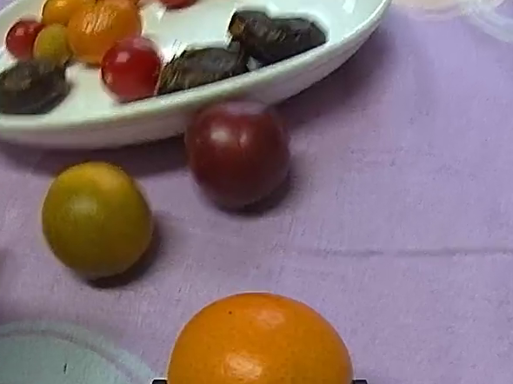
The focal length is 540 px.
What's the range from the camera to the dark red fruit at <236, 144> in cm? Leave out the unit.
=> 17.9
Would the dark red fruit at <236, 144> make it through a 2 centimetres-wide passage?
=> no
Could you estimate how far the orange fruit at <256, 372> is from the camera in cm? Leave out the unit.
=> 10.0
